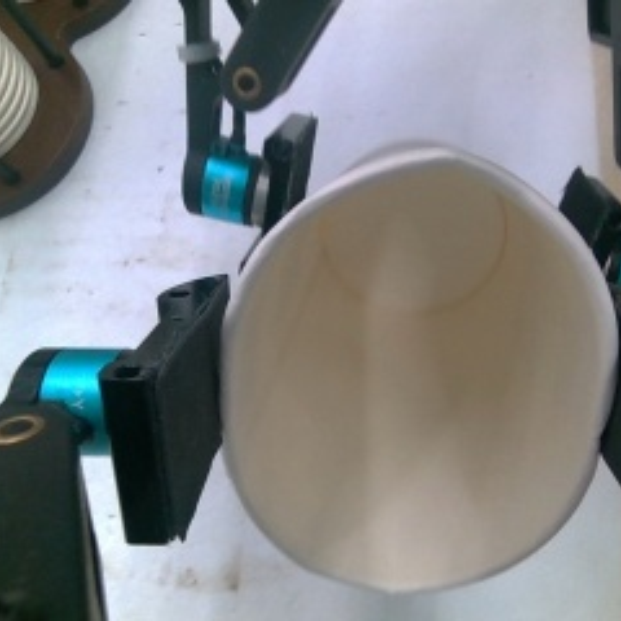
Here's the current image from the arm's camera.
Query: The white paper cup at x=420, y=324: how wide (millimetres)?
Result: 63
